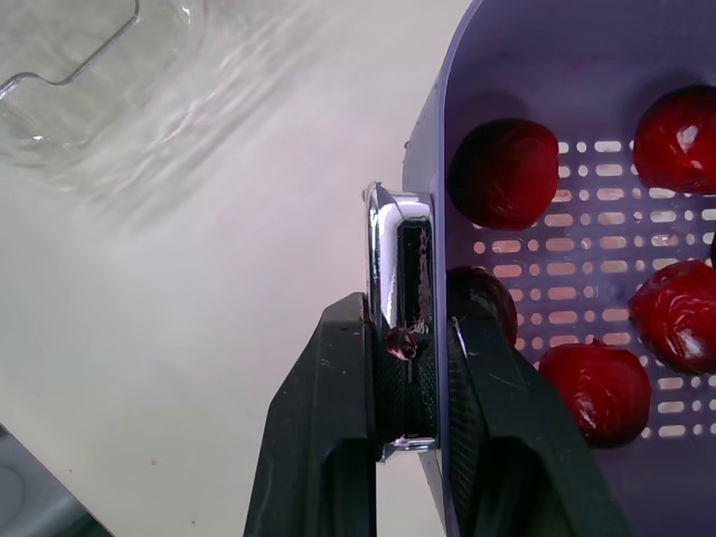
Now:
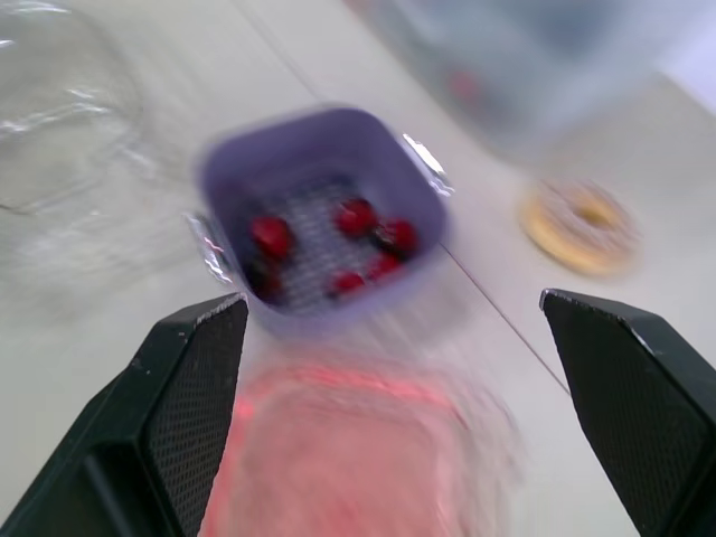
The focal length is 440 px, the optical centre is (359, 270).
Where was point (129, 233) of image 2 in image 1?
[161, 92]
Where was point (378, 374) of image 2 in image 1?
hidden
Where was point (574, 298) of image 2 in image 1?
on the gripper
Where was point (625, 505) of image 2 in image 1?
on the gripper
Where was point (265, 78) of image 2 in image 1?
out of view
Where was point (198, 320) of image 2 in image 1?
on the gripper
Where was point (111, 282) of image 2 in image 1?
[167, 159]
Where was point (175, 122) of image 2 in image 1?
out of view
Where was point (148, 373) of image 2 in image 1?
on the gripper
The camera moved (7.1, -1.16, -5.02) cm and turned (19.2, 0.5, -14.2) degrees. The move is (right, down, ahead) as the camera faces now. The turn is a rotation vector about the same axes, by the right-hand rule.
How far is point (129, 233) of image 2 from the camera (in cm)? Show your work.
Match in image 1: (161, 92)
Lens distortion: small
With the camera's turn undone = (161, 92) rotated by (-19.2, -0.5, 14.2) degrees = (202, 208)
Parallax in x = 202 - 129 = 73 px
Pixels from centre = 202 - 359 = -157 px
Depth = (focal length × move right - pixels from centre × move ahead) / parallax = (440 × 7.1 - (-157) × (-5.02)) / 73 = (3124 - 788.14) / 73 = 2335.86 / 73 = 32.0 cm
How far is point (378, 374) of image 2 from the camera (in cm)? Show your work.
Match in image 1: hidden, so can't triangulate
Depth by eye ≈ 29.4 cm
